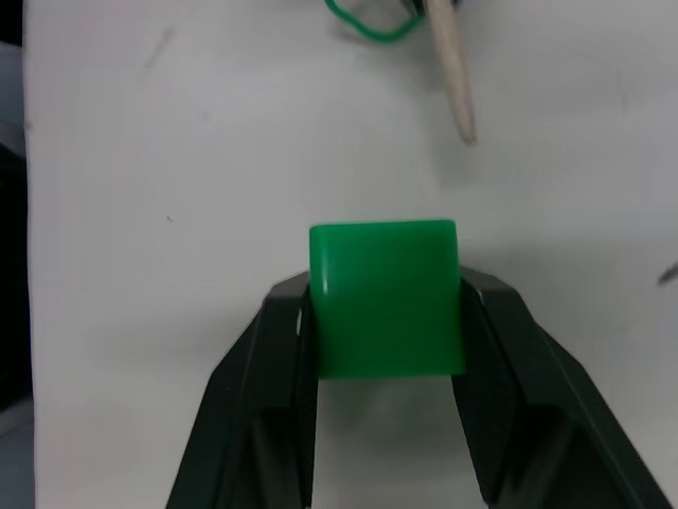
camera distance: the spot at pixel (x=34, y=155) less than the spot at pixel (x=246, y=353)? No.
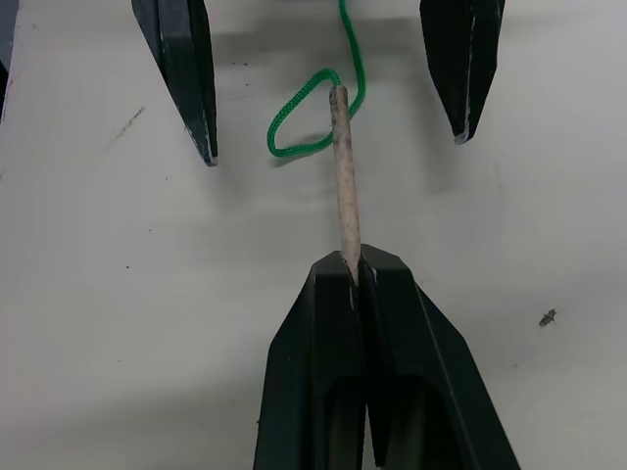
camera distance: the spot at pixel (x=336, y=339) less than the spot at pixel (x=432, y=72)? Yes.
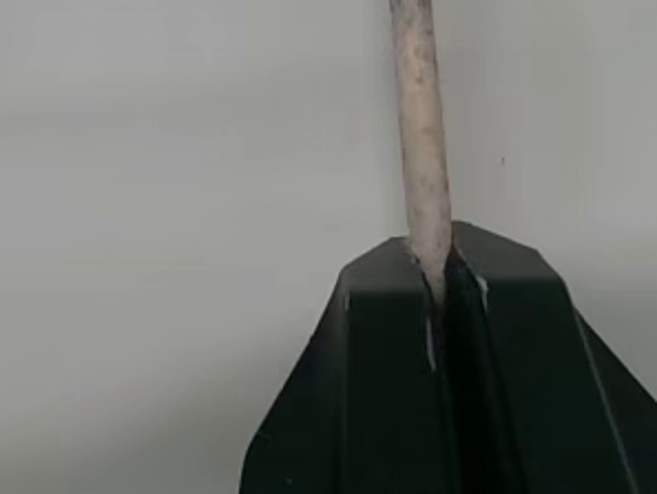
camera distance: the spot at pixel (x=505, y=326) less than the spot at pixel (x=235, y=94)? Yes.
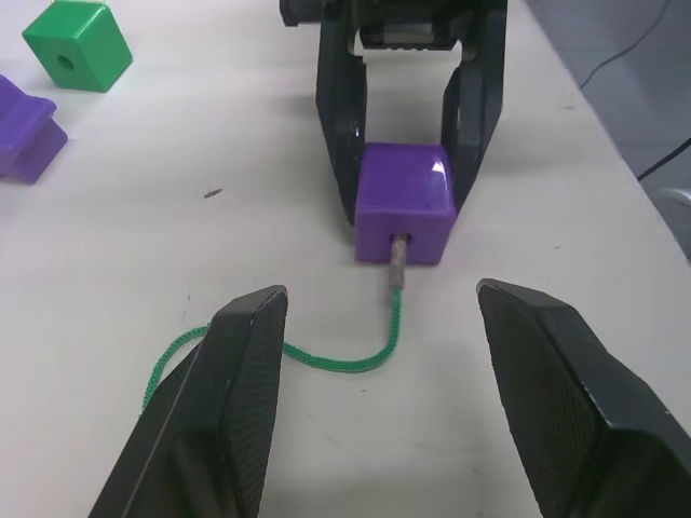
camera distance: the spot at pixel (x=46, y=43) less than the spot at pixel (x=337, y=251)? No.
